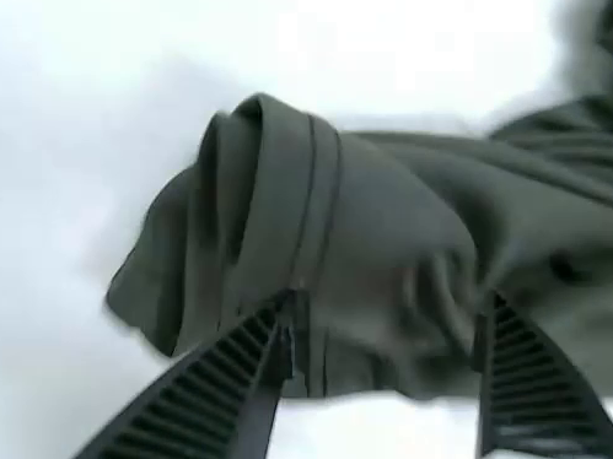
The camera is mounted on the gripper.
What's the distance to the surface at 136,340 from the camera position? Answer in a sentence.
Seen from the camera, the surface at 136,340 lies at a depth of 20.2 cm.
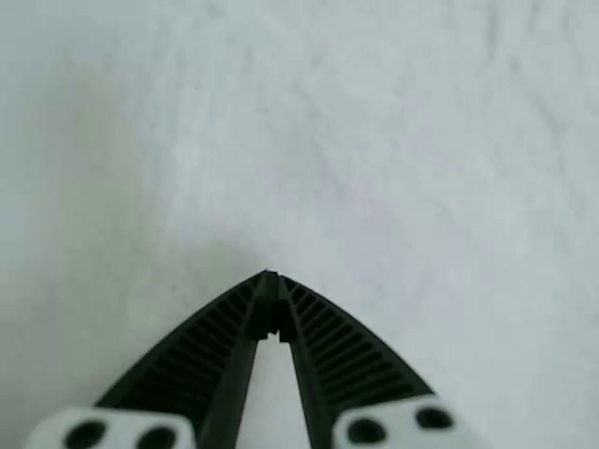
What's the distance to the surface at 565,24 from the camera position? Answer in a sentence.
Seen from the camera, the surface at 565,24 lies at a depth of 14.8 cm.
